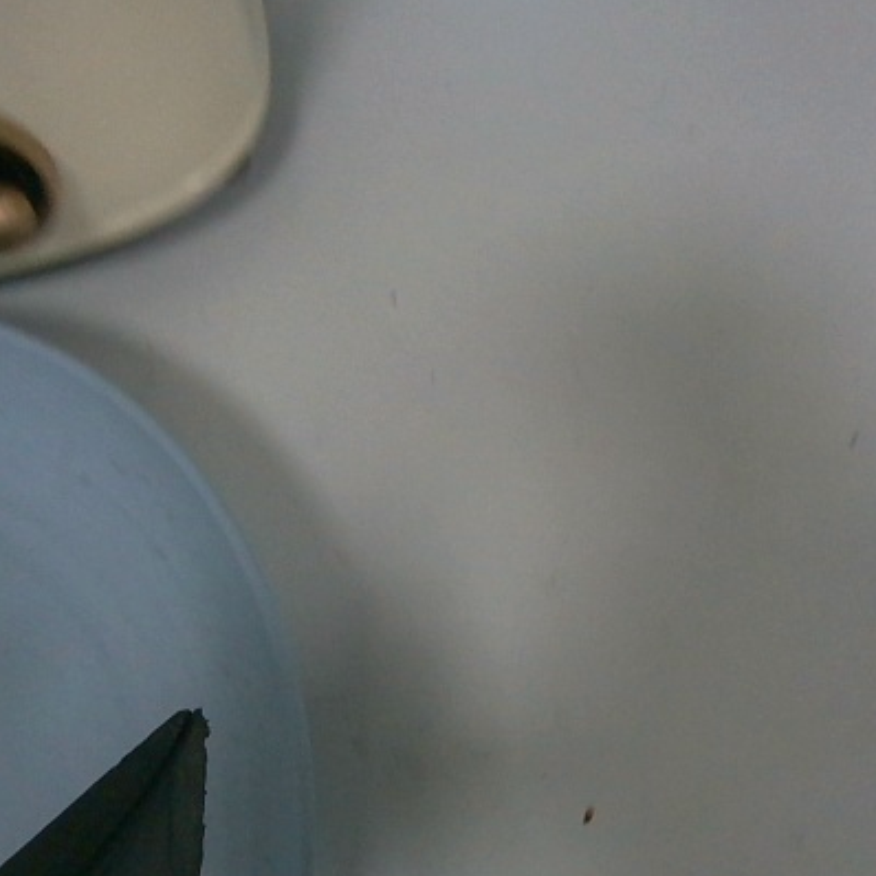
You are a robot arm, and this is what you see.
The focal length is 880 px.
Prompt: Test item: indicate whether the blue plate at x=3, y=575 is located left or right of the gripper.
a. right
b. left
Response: b. left

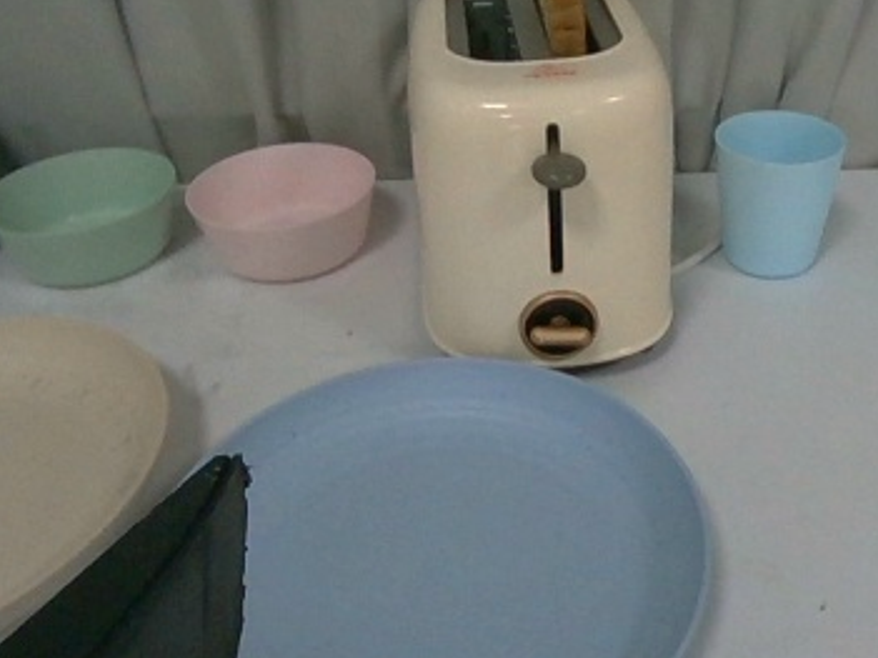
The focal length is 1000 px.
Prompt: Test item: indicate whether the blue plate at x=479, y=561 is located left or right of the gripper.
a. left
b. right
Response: a. left

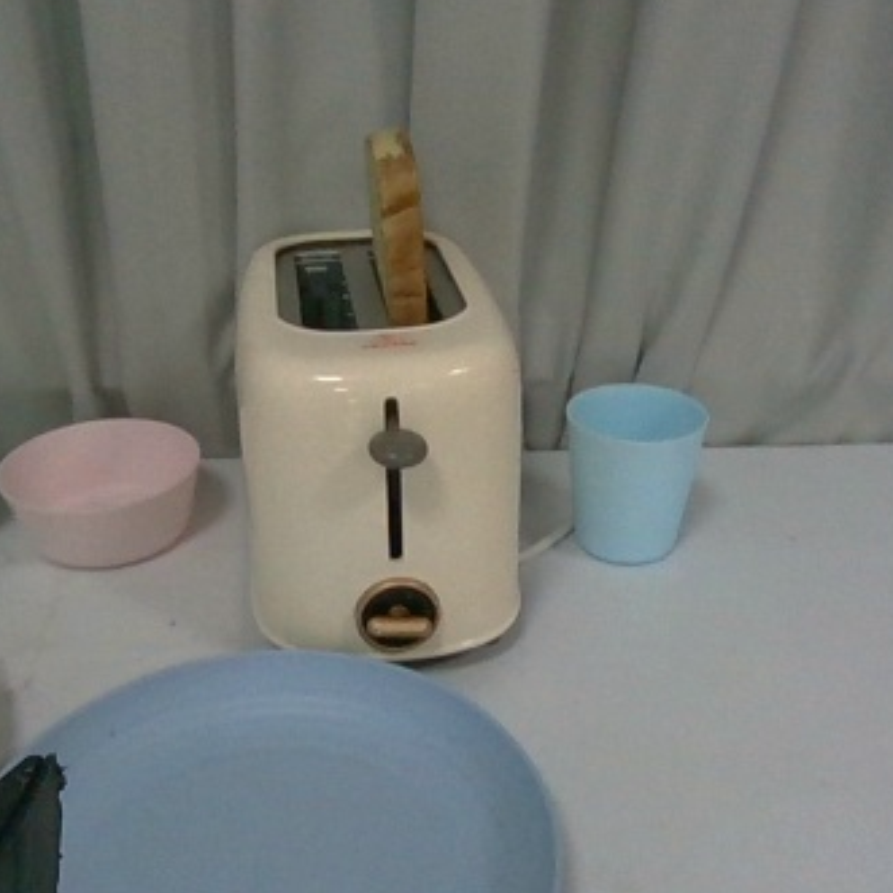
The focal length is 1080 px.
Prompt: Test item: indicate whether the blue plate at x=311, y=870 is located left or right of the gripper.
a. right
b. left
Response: b. left

